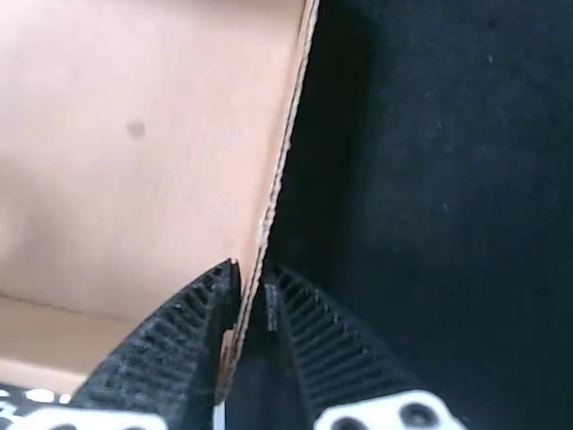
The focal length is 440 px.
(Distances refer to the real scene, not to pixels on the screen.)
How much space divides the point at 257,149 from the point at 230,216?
0.082 feet

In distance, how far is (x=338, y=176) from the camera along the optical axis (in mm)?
158

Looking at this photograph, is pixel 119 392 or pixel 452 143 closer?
pixel 119 392

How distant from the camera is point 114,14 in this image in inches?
6.32

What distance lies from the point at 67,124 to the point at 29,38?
3.6 cm

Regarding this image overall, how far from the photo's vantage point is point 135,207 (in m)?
0.151

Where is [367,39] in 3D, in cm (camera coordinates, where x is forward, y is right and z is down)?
(16.2, 3.0, -6.4)

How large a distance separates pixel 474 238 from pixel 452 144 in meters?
0.034

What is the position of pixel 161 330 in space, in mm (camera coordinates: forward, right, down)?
(102, -29, 27)

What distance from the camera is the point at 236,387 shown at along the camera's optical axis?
151 mm

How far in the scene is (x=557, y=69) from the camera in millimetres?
161

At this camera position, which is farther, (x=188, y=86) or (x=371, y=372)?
(x=188, y=86)

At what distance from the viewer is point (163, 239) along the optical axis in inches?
5.95

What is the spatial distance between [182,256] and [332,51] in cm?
9.1

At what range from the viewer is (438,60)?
16.1cm

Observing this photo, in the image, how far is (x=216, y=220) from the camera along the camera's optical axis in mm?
151
